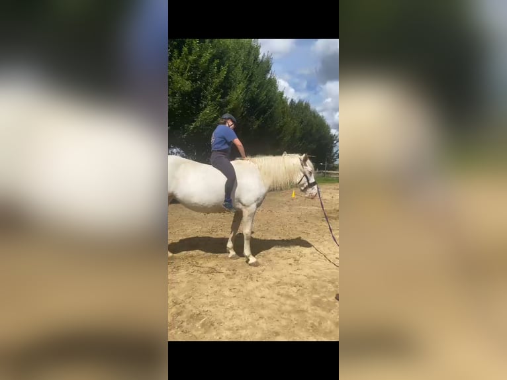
Side to side, the width of the person riding horse seen at 224,154 is about 0.47 m.
The white horse seen at 244,191 appears at a camera distance of 4.54 m.
